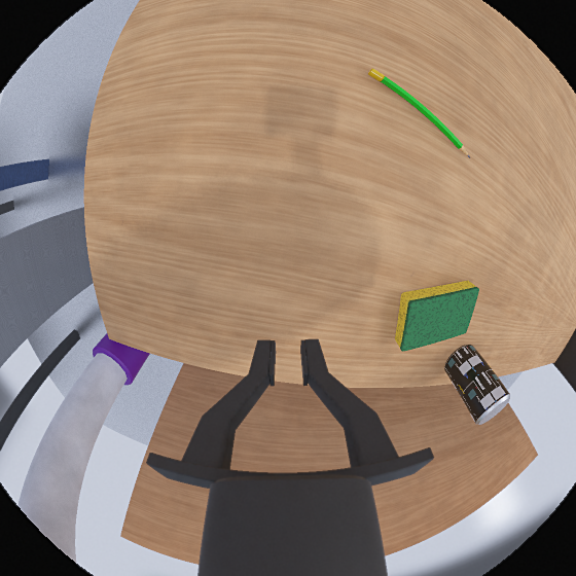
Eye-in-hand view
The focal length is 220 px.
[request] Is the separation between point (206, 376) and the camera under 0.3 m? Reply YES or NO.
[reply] NO.
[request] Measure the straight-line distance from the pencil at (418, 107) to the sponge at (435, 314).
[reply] 0.214 m.
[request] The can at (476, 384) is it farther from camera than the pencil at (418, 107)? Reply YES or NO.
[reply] YES.
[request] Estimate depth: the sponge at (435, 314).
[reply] 0.200 m.
